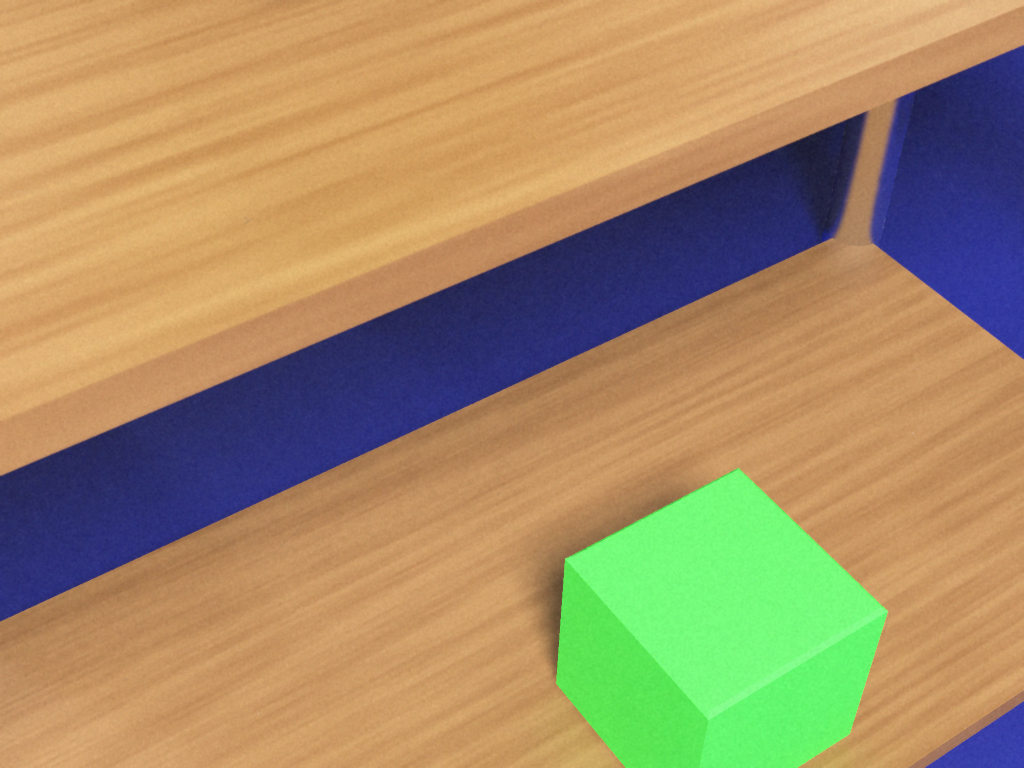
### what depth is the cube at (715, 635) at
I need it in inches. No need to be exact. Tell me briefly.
It's 13 in away.

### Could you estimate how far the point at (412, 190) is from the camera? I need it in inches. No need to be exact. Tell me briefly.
Looks like 7 in.

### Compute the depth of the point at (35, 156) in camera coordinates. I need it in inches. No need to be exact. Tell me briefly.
About 7 in from the camera.

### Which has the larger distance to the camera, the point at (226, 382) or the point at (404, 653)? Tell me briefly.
The point at (226, 382), by depth.

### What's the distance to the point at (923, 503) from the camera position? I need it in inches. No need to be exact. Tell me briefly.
Somewhere near 16 in.

